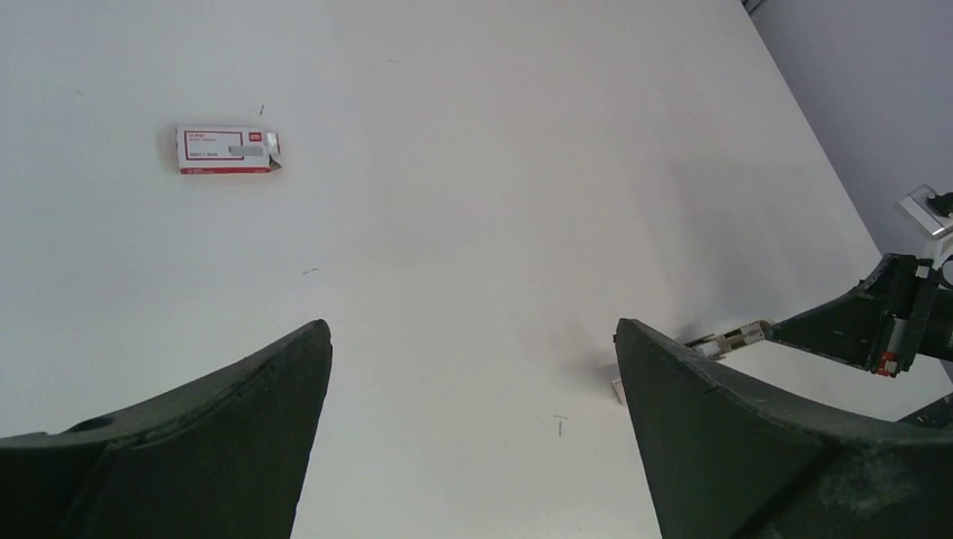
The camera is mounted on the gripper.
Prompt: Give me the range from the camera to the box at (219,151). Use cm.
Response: 39.5 centimetres.

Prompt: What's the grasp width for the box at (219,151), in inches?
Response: It's about 1.6 inches across.

